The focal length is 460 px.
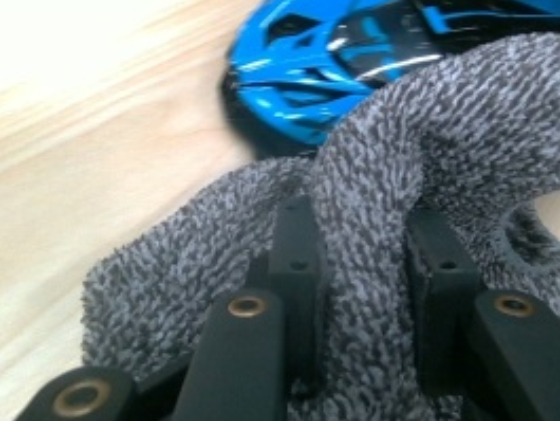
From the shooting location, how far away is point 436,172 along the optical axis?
0.084 meters

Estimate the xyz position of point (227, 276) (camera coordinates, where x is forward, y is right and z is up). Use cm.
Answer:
(8.2, -0.9, -1.2)

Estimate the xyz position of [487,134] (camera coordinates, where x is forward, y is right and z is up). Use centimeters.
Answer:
(7.9, 3.7, 1.4)

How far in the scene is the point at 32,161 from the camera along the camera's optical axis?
0.132 meters

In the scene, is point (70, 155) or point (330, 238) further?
point (70, 155)

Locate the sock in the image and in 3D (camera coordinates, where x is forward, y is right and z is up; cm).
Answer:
[478, 111], at (7.9, 3.5, 1.8)

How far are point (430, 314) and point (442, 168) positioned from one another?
0.030 m

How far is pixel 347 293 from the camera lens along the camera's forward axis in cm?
7.0

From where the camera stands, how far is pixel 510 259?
9.1cm

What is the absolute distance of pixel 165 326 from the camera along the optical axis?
0.078m

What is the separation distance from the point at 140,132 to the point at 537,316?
11.9 cm

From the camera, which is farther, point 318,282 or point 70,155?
point 70,155

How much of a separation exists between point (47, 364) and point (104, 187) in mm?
48

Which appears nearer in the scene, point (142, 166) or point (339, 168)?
point (339, 168)

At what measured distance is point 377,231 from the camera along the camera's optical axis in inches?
2.92

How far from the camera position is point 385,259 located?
0.072 metres

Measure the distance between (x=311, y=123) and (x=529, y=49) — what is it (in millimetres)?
61

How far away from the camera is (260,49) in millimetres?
142
